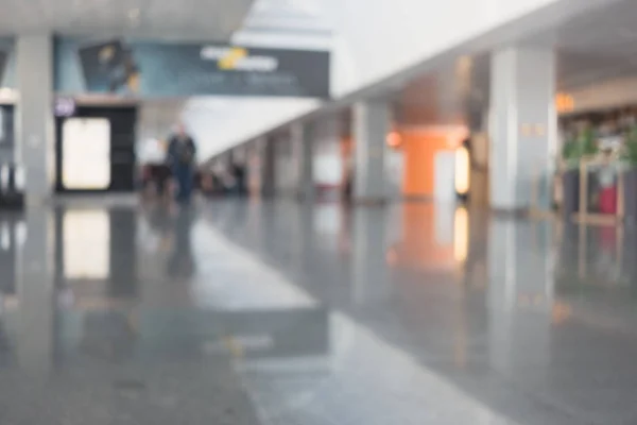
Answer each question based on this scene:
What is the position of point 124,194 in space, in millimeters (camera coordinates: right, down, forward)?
(-6816, -616, 30953)

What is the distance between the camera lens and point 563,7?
50.4 ft

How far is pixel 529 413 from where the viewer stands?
3121 mm

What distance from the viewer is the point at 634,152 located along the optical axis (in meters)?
18.3

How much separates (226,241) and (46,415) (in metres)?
8.40

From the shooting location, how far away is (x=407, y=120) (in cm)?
4459

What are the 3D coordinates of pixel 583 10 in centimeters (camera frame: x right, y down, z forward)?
(477, -364, 1585)

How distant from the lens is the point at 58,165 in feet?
98.4

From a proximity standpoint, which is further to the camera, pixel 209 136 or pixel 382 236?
pixel 209 136

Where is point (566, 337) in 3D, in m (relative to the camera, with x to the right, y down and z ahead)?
(1.32, 0.67, 4.69)

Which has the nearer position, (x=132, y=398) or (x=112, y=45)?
(x=132, y=398)

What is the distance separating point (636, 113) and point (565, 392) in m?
30.2

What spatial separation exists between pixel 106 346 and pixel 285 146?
59.2 m

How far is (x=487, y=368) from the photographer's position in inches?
153

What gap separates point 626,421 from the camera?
3.07 metres

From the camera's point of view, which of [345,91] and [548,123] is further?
[345,91]

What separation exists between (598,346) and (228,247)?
6550 mm

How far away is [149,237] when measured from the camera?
40.1 feet

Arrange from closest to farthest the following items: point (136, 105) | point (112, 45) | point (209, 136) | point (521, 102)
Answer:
1. point (521, 102)
2. point (112, 45)
3. point (136, 105)
4. point (209, 136)

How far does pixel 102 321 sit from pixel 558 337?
2532 mm

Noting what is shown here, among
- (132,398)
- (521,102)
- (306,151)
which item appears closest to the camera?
(132,398)

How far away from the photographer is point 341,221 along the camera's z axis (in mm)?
18359

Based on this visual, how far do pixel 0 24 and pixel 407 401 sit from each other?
23.4 m
